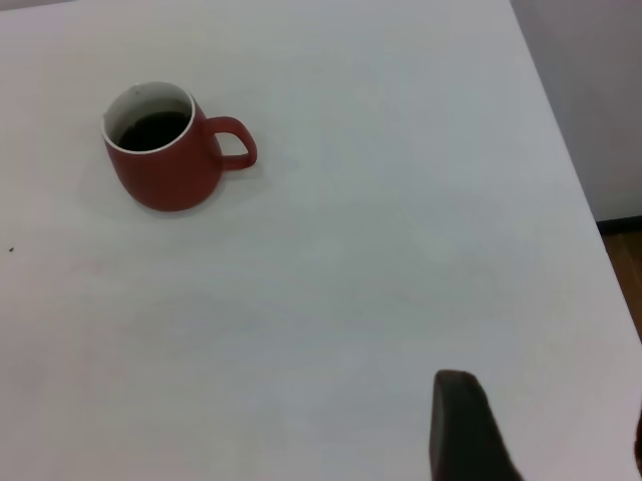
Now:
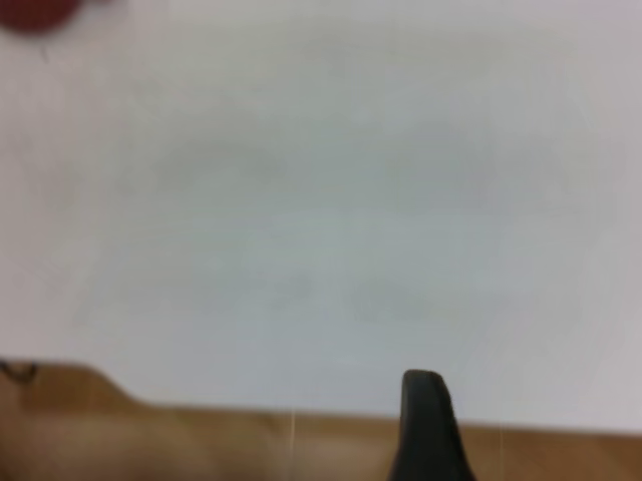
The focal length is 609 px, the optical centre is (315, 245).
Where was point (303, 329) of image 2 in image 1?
[267, 446]
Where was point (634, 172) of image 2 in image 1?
[541, 247]
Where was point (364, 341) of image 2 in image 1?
[328, 447]
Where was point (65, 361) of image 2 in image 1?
out of view
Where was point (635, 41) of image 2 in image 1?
[516, 138]
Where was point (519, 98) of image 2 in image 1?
[427, 200]
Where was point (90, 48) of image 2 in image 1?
[35, 218]
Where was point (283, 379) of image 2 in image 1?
out of view
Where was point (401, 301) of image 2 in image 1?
[357, 400]
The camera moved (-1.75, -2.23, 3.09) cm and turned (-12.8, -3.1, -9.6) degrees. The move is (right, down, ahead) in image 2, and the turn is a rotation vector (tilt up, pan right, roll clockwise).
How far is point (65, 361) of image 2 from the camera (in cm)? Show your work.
In image 1: out of view, so can't triangulate
Estimated depth ≈ 44.4 cm
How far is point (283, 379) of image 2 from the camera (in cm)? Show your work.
In image 1: out of view, so can't triangulate
Estimated depth ≈ 43.7 cm
